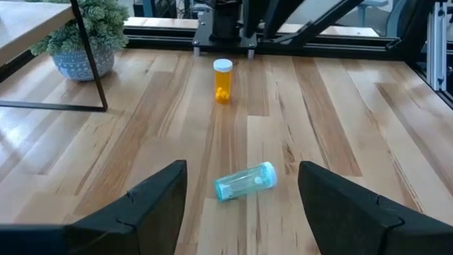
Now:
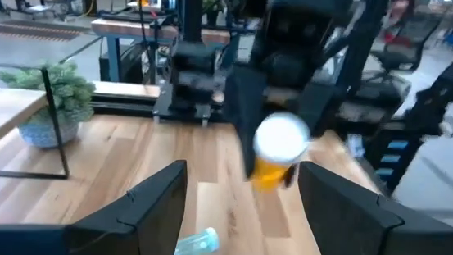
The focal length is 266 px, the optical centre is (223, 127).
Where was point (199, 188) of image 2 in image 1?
[248, 122]
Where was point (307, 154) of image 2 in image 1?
[373, 86]
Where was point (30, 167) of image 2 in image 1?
[69, 100]
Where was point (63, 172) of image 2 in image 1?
[101, 104]
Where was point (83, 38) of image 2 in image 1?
out of view
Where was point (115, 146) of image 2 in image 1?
[153, 79]
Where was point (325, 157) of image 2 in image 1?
[397, 89]
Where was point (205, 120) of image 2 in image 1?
[251, 50]
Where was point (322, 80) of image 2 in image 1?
moved
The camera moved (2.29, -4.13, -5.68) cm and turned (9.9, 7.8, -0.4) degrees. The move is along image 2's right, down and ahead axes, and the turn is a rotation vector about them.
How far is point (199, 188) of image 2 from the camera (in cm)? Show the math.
Same point in image 1: (248, 122)
Lens distortion: small
With the camera's turn undone = (248, 122) rotated by (-9.9, -7.8, 0.4) degrees = (212, 168)
Parallax in y = 168 − 188 = -20 px
Pixels from centre = 168 − 127 = 41 px
Depth = (focal length × move down − pixels from centre × move ahead) / parallax = (266 × (-4.13) − 41 × (-5.68)) / (-20) = (-1098.58 − (-232.88)) / (-20) = -865.7 / (-20) = 43.3 cm
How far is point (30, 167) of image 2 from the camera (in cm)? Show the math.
Same point in image 1: (69, 100)
Lens distortion: small
With the camera's turn undone = (69, 100) rotated by (-9.9, -7.8, 0.4) degrees = (17, 144)
Parallax in y = 144 − 167 = -23 px
Pixels from centre = 144 − 127 = 17 px
Depth = (focal length × move down − pixels from centre × move ahead) / parallax = (266 × (-4.13) − 17 × (-5.68)) / (-23) = (-1098.58 − (-96.56)) / (-23) = -1002.02 / (-23) = 43.6 cm
